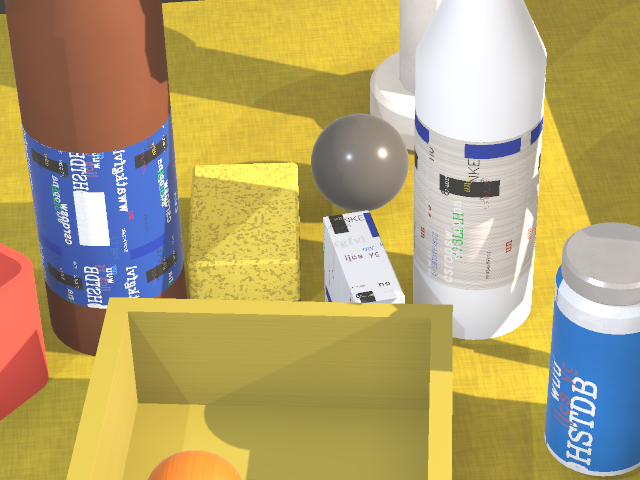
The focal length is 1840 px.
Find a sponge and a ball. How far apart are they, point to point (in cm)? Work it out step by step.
Sponge: at (244, 232), depth ≈ 117.7 cm
Ball: at (359, 162), depth ≈ 121.4 cm
Gap in the image plane ≈ 8.8 cm
Depth gap = 121.4 - 117.7 = 3.7 cm
Distance = √(gap in the image plane² + depth gap²) = √(8.8² + 3.7²) = 9.5 cm
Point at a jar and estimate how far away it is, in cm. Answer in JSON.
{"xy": [596, 352], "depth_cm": 99.1}
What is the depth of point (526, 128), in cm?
106.5
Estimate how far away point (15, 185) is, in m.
1.293
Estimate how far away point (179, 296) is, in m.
1.152
